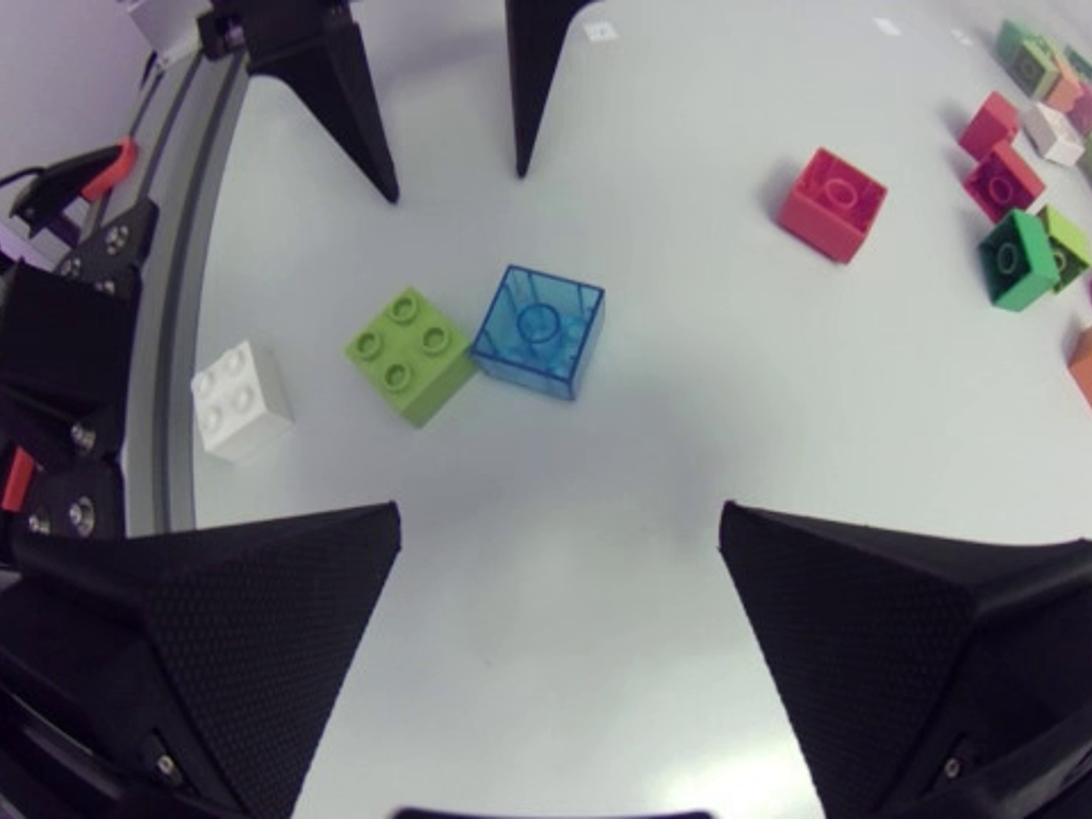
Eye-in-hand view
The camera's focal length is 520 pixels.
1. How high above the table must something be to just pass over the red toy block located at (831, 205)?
23 mm
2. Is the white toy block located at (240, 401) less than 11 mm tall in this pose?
No
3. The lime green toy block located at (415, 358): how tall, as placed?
22 mm
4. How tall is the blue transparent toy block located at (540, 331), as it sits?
25 mm
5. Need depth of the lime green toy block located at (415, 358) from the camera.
155 mm
